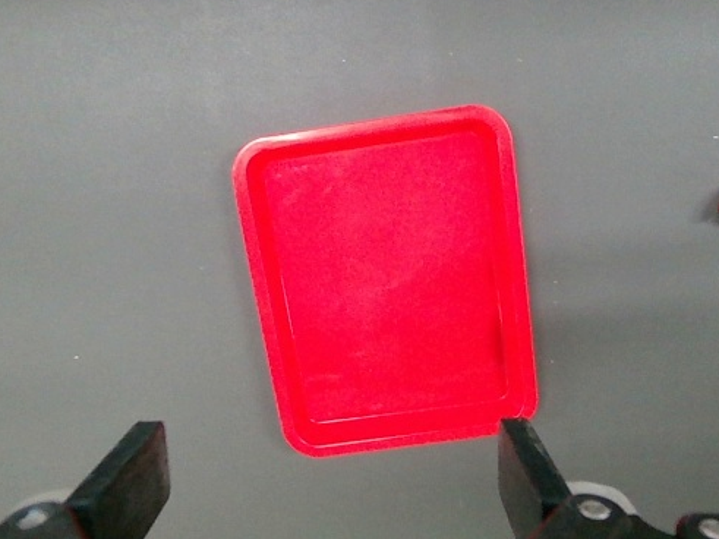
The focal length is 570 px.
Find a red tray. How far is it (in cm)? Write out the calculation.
Pixel: (384, 224)
Edges: (367, 122), (414, 442)
Apparent size = sqrt((414 - 367)**2 + (442 - 122)**2) = 323 px
Actual size ~ 33.3 cm
Depth = focal length * actual size / apparent size = 570 * 33.3 / 323 = 58.8 cm
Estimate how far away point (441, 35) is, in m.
0.540
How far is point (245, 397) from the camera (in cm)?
61.3
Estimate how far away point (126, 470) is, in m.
0.127
